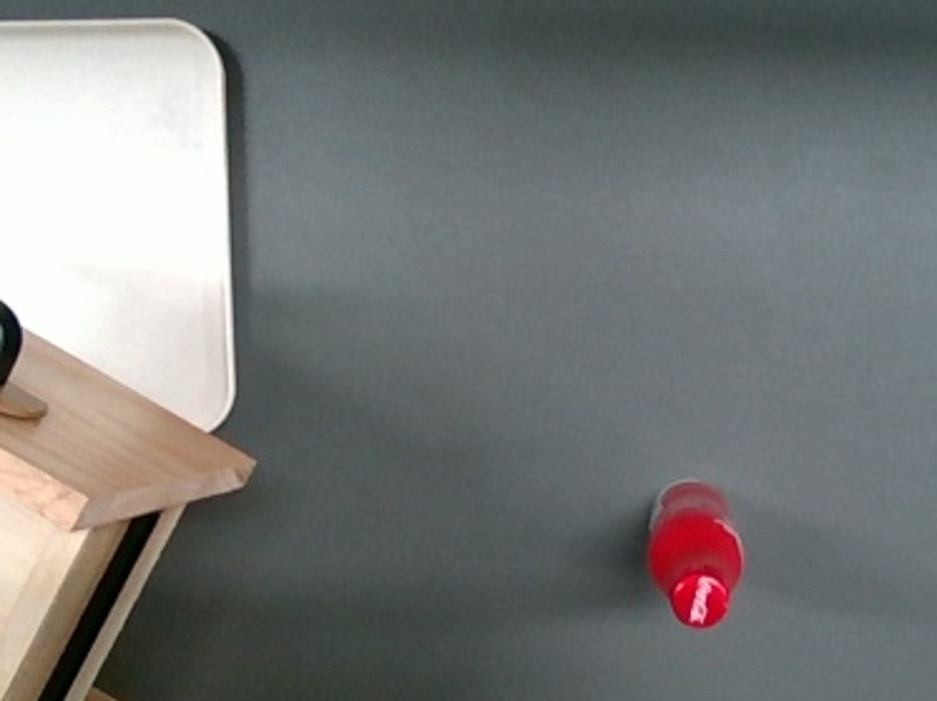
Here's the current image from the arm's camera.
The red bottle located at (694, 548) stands 0.189 meters high.
